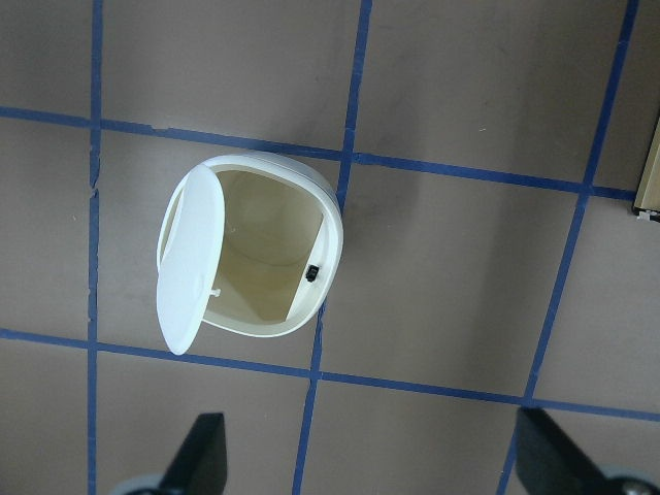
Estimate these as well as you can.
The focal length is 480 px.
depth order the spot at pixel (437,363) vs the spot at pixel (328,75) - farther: The spot at pixel (437,363).
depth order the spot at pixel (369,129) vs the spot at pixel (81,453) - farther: The spot at pixel (81,453).
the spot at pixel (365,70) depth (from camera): 17.1 inches.
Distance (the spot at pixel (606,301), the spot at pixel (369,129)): 11.8 inches.
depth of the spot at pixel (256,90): 17.4 inches.
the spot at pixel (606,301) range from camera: 19.2 inches.
